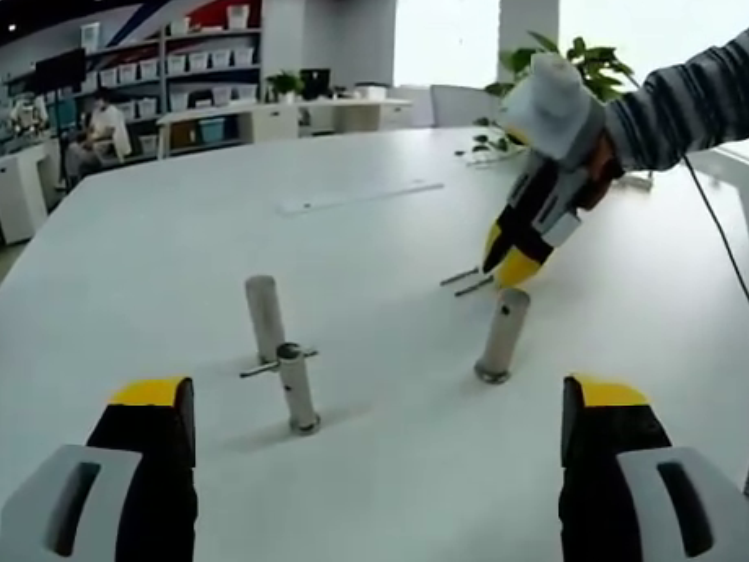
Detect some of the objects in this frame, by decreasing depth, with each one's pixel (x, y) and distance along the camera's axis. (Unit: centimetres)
white storage bin: [243, 93]; 460.0 cm
white storage bin: [222, 95]; 448.1 cm
white storage bin: [238, 15]; 427.0 cm
white storage bin: [197, 61]; 415.0 cm
white storage bin: [175, 62]; 400.0 cm
white storage bin: [148, 69]; 387.1 cm
white cabinet: [399, 116]; 342.0 cm
green potted plant: [284, 85]; 315.4 cm
white cabinet: [275, 122]; 275.9 cm
green potted plant: [600, 69]; 64.9 cm
metal cylinder: [494, 364]; 20.2 cm
metal cylinder: [261, 290]; 19.5 cm
metal cylinder: [305, 419]; 16.8 cm

